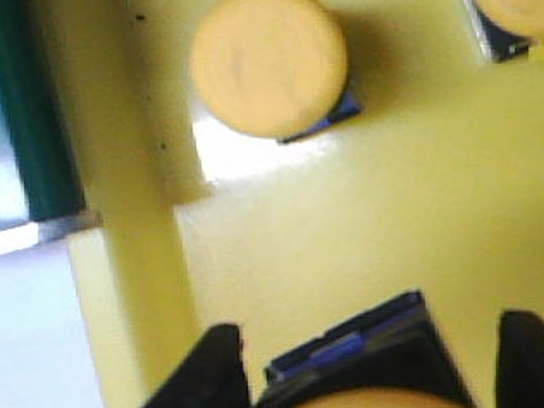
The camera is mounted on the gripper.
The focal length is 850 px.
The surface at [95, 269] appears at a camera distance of 10.2 in.
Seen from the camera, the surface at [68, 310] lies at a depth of 11.7 in.
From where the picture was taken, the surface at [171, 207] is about 11.2 in away.
